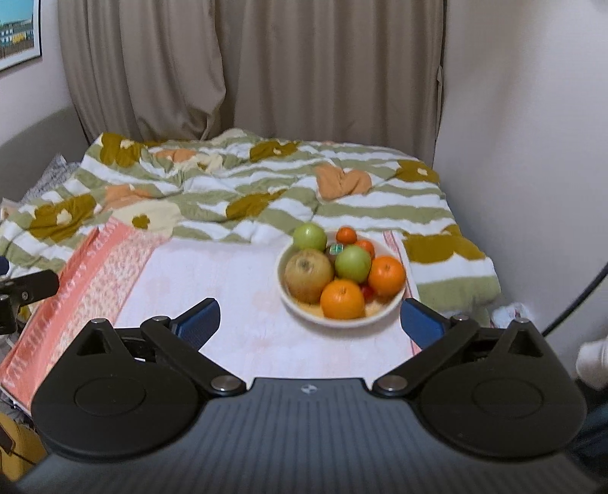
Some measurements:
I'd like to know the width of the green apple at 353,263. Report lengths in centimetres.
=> The green apple at 353,263 has a width of 5.1cm.
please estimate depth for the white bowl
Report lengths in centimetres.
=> In this image, the depth of the white bowl is roughly 34.6cm.
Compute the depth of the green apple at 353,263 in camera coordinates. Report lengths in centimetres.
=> The distance between the lens and the green apple at 353,263 is 38.4cm.
